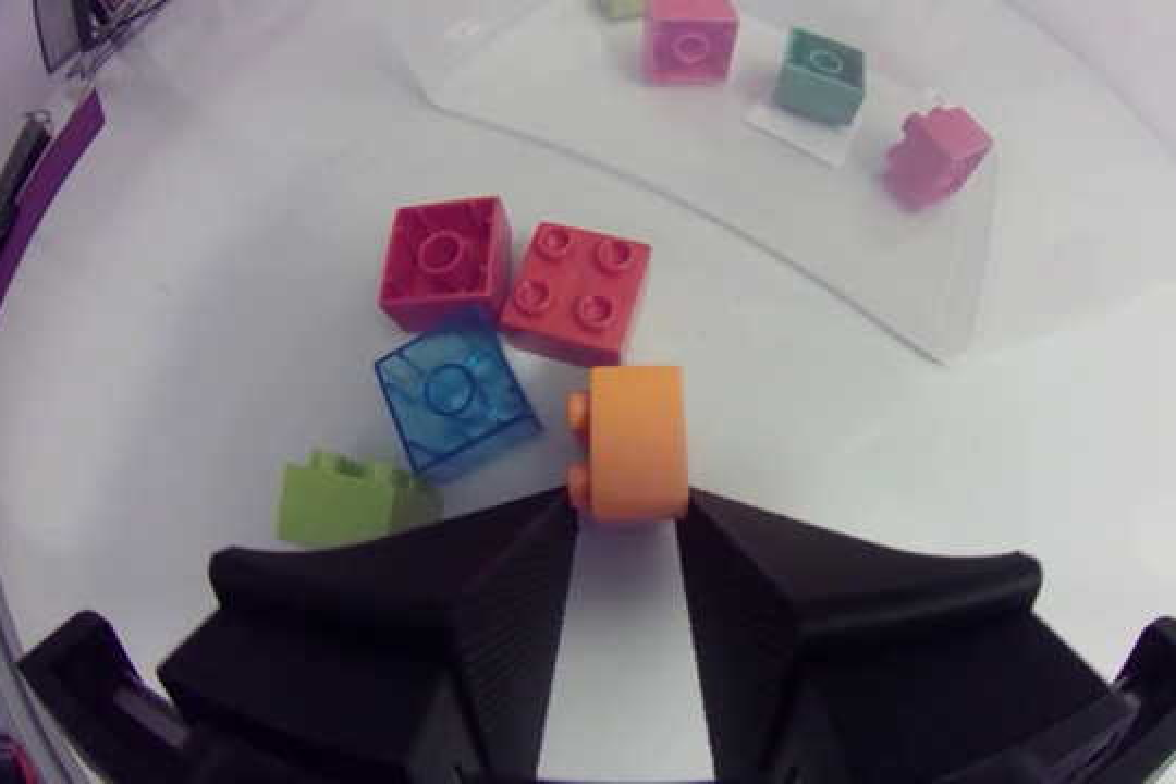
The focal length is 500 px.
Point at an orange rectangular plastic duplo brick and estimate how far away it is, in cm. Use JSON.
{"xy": [626, 486], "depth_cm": 9.5}
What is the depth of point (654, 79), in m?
0.168
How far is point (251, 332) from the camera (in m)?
0.138
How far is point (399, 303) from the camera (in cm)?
11.7
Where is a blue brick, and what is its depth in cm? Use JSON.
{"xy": [458, 401], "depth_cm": 11.3}
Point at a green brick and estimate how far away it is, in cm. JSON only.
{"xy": [351, 501], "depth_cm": 9.3}
